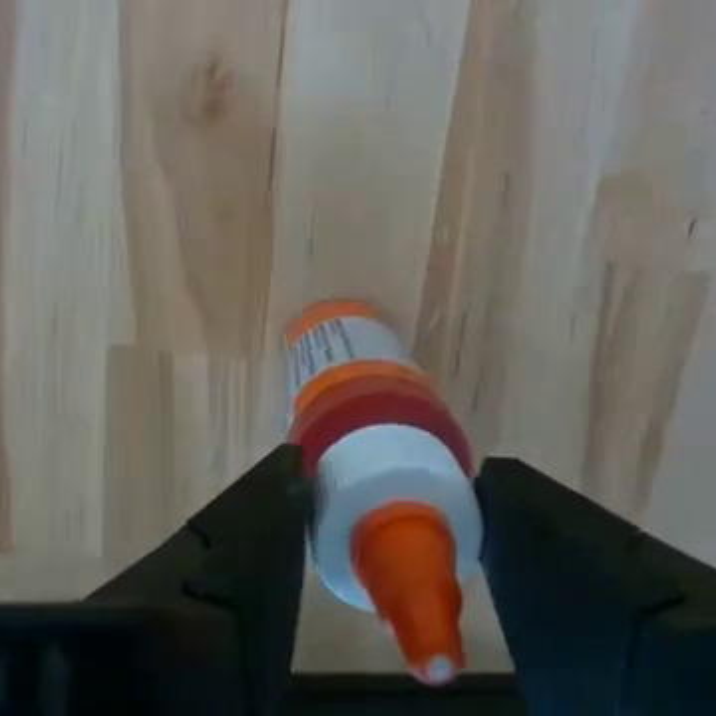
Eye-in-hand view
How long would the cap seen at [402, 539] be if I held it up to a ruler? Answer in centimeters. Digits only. 2.3
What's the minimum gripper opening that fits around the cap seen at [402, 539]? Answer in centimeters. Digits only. 1.1
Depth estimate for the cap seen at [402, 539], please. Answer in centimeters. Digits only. 8.6
